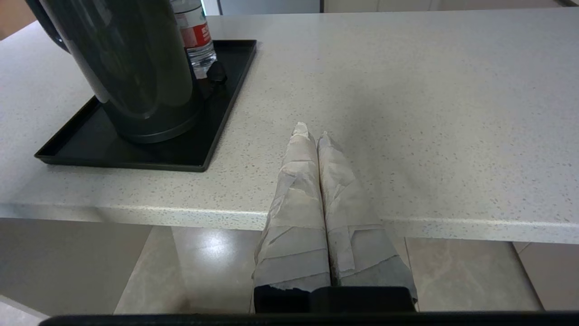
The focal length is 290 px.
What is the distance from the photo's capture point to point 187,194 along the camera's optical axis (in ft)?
0.908

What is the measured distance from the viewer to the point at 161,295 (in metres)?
1.031

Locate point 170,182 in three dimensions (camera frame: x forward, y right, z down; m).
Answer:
(0.289, -0.120, 0.018)

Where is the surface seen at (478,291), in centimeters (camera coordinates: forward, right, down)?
(103.5, 67.6, 45.8)

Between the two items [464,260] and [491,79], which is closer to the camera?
[491,79]

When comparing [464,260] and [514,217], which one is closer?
[514,217]

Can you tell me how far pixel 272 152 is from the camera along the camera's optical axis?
12.05 inches

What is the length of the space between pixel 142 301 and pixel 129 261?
151mm

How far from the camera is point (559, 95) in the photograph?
0.340 meters

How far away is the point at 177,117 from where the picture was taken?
1.067 feet

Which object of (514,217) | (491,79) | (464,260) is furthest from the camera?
(464,260)

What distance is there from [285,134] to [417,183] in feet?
0.476

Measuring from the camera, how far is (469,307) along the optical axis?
101.0 cm

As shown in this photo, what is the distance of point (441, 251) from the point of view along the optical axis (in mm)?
1121

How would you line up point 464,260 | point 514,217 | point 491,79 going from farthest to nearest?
point 464,260, point 491,79, point 514,217

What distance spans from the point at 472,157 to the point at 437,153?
0.033 meters

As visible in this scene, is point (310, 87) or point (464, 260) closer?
point (310, 87)

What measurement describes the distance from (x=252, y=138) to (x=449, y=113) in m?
0.225

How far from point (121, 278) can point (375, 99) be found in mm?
1085

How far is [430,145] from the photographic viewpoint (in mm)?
299

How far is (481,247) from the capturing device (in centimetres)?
112.4

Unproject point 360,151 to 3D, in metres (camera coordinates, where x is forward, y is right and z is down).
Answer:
(0.299, 0.071, -0.013)

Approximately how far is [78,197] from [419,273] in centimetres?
111.9
